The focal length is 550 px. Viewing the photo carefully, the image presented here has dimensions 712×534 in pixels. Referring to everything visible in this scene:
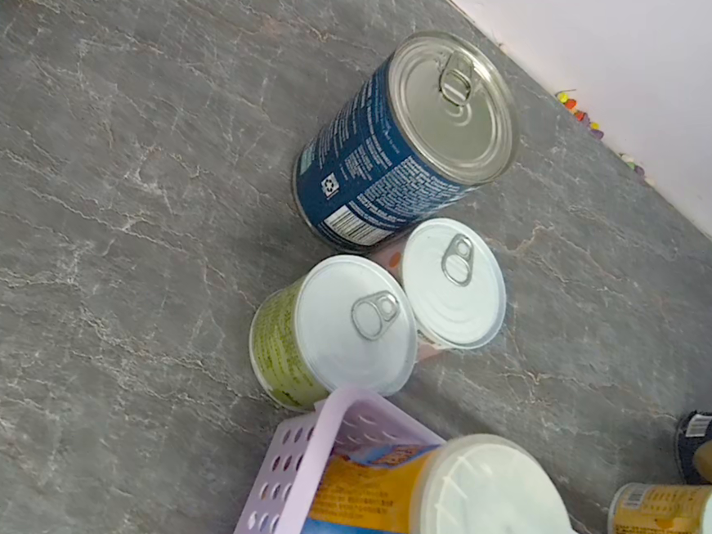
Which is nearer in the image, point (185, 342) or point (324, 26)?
point (185, 342)

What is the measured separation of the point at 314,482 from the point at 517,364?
9.79 inches

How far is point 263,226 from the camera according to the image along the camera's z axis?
0.36m

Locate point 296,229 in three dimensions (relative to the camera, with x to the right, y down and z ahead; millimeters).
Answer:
(-43, -24, 373)

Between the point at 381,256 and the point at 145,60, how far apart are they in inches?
7.65

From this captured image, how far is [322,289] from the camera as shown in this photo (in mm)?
297

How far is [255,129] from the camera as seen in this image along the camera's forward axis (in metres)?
0.38

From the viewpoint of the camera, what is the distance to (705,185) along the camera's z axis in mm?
637

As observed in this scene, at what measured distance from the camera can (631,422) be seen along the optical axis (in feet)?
1.64

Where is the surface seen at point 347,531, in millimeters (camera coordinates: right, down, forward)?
(-5, 104, 236)

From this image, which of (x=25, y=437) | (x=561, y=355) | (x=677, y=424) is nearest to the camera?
(x=25, y=437)

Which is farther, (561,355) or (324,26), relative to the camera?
(561,355)

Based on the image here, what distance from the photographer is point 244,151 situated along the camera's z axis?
0.37 meters

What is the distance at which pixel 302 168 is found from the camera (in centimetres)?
36.7

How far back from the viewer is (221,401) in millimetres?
310

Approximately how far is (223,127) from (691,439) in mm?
435

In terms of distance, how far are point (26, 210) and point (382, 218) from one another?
0.674 feet

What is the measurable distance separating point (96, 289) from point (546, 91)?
45.0 cm

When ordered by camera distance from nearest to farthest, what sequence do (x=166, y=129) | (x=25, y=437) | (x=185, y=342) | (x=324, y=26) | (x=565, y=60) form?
1. (x=25, y=437)
2. (x=185, y=342)
3. (x=166, y=129)
4. (x=324, y=26)
5. (x=565, y=60)

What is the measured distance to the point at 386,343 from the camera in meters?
0.31

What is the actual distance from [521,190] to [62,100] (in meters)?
0.37

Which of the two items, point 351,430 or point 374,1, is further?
point 374,1

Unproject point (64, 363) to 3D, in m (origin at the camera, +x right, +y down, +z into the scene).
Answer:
(-0.154, 0.048, 0.265)
